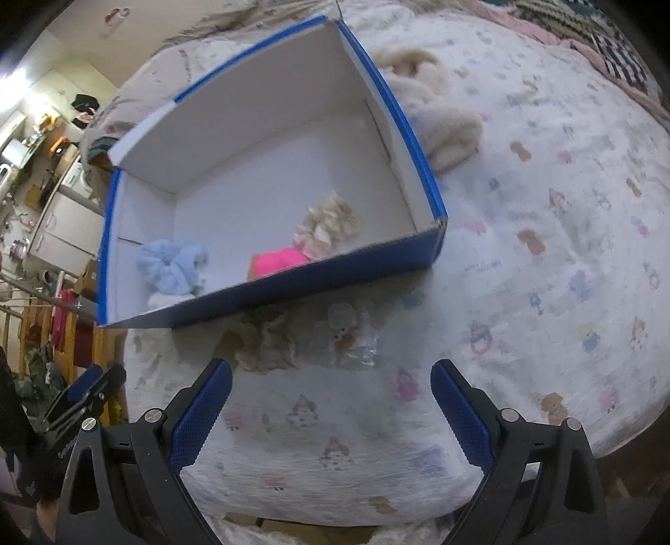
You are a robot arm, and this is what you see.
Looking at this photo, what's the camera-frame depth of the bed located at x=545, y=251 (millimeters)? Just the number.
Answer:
171
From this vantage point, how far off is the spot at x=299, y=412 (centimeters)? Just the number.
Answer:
21.1
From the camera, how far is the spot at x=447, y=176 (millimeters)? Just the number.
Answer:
230
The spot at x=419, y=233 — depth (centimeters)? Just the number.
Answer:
10.7
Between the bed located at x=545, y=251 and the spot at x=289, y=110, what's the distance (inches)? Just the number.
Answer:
12.3
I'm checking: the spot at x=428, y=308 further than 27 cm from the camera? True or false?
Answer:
false
